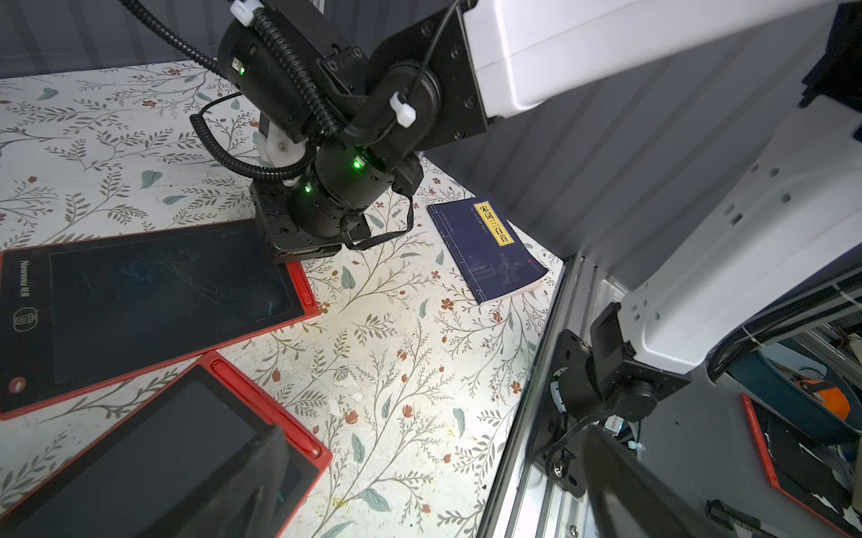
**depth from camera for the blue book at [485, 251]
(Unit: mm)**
482 mm

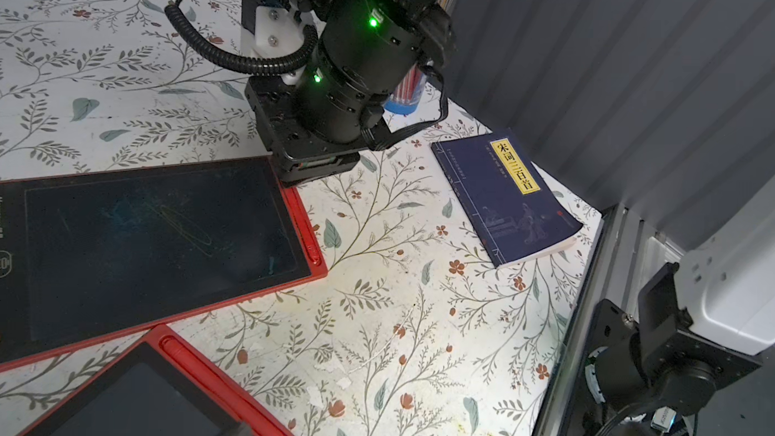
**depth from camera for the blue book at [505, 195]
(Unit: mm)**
483 mm

